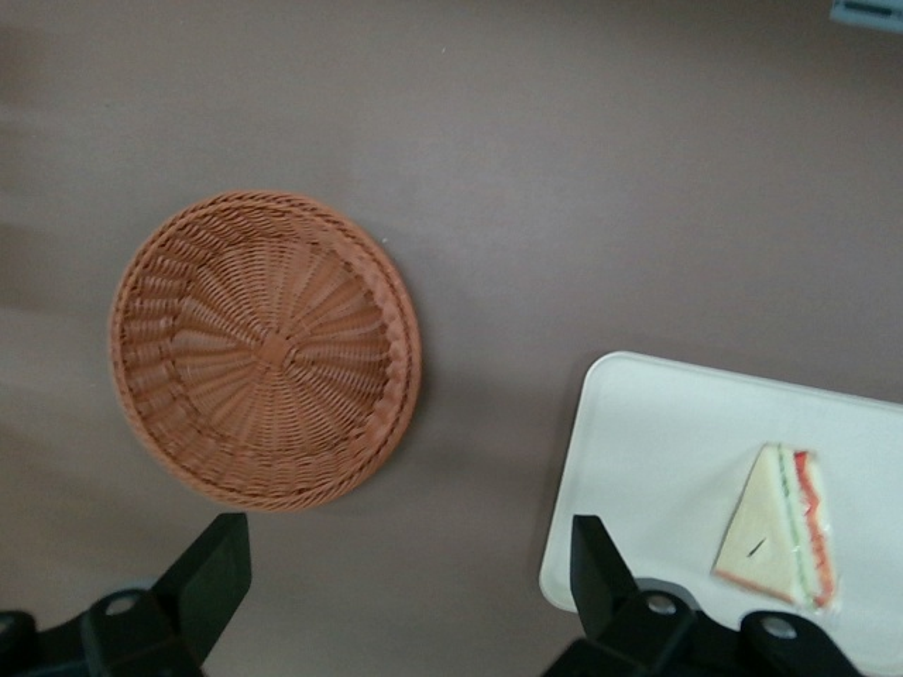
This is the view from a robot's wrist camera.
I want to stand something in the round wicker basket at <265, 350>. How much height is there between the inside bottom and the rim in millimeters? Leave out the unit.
46
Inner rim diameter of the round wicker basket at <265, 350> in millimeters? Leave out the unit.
274
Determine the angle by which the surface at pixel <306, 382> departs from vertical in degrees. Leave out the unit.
90
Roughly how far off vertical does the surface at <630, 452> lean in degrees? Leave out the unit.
90
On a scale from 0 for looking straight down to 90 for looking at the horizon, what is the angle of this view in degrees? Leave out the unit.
7
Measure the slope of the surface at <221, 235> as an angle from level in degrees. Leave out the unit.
58
